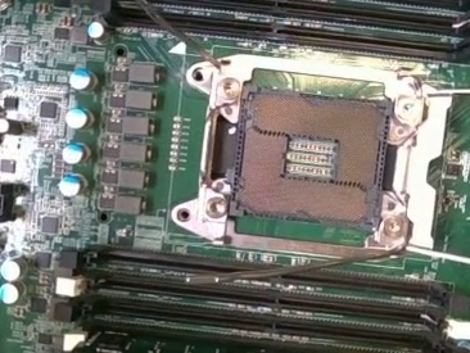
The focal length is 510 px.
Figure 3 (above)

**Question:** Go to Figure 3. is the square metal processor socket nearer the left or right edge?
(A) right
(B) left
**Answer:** (A) right

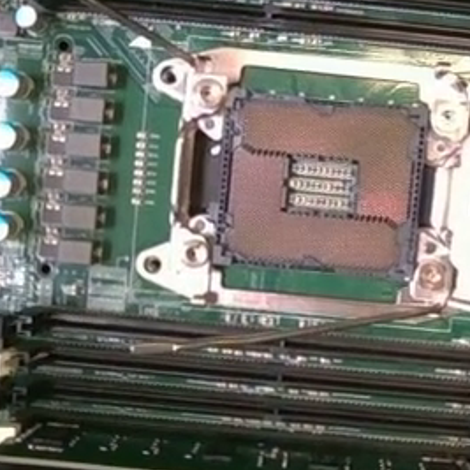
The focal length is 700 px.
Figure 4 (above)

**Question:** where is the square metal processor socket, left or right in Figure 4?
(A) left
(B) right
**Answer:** (B) right

